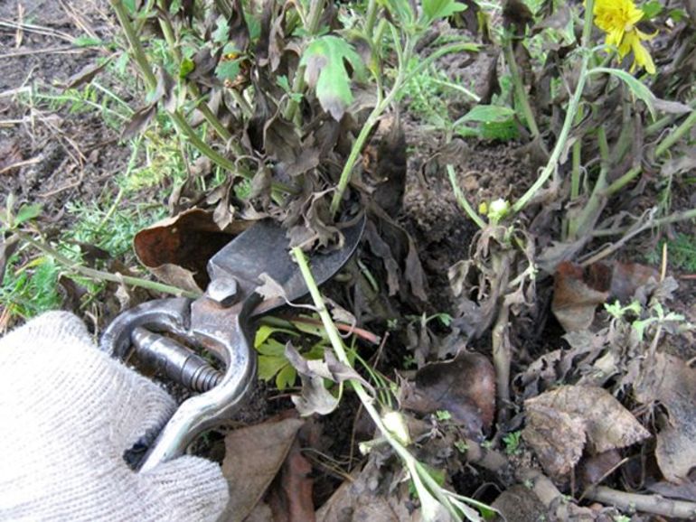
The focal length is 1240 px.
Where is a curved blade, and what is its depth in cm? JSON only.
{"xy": [277, 262], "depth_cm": 52.2}
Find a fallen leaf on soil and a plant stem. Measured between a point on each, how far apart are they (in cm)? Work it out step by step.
Fallen leaf on soil: pixel (577, 425), depth ~ 50.5 cm
Plant stem: pixel (102, 274), depth ~ 52.7 cm
Gap across the image ~ 20.7 cm
Depth gap = 52.7 - 50.5 = 2.2 cm
Total distance = sqrt(gap across the image**2 + depth gap**2) = sqrt(20.7**2 + 2.2**2) = 20.8 cm
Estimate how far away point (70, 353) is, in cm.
45.4
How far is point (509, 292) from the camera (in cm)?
51.5
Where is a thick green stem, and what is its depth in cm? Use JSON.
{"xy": [360, 388], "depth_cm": 47.4}
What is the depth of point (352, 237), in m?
0.528
